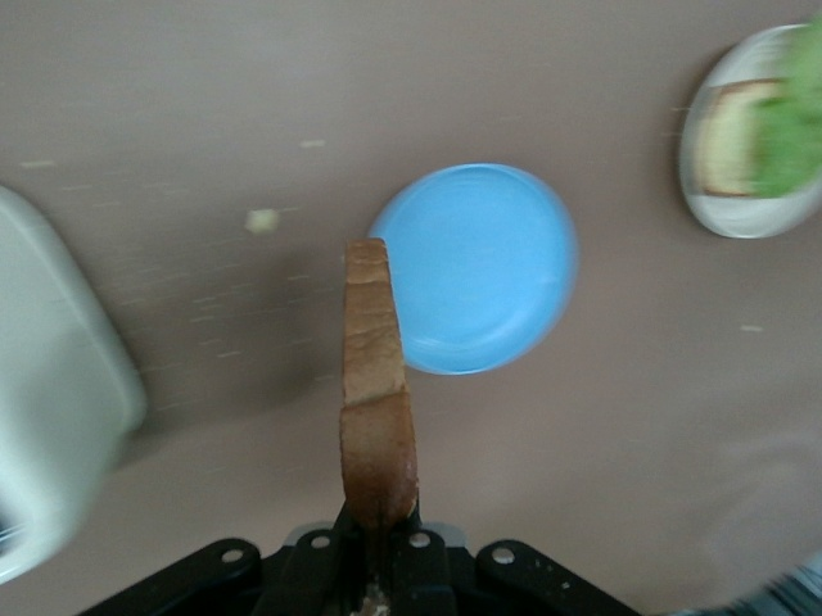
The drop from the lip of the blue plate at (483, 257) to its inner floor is 0.6 in.
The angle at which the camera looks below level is 65 degrees.
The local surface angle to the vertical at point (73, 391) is 1 degree.
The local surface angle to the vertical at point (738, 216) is 77 degrees.
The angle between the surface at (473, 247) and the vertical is 89 degrees.
